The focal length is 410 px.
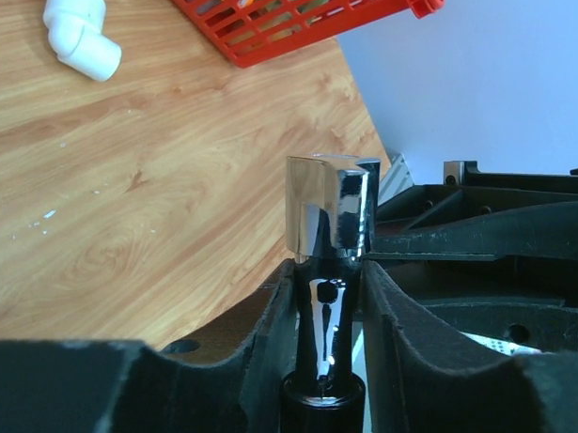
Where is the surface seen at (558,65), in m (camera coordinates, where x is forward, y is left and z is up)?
(0.620, -0.443, 0.249)

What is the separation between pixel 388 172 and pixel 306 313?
67.9 centimetres

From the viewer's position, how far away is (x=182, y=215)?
385 millimetres

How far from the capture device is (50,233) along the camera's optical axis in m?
0.298

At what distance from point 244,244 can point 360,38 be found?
511mm

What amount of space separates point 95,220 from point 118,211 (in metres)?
0.021

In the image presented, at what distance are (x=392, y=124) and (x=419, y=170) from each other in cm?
11.2

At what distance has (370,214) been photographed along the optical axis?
0.118 m

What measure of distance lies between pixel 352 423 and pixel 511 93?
73.0 cm

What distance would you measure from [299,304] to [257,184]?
1.176 feet

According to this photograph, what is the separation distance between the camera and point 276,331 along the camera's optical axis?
3.37 inches

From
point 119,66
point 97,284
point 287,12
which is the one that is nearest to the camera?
point 97,284

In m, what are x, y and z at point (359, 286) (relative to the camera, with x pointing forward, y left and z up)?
(0.126, -0.022, -0.022)

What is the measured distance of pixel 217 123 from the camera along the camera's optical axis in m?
0.446

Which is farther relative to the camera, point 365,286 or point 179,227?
point 179,227

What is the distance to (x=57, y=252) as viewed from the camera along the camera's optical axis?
29.8cm

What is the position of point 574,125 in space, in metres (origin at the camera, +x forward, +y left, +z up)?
(0.649, -0.493, 0.158)

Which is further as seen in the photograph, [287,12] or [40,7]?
[287,12]

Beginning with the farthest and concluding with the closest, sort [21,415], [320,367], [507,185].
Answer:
1. [507,185]
2. [320,367]
3. [21,415]

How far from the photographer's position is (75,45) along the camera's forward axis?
31.0cm

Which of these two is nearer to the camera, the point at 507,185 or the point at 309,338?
the point at 309,338

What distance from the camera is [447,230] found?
145 millimetres

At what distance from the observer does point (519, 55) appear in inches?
25.24
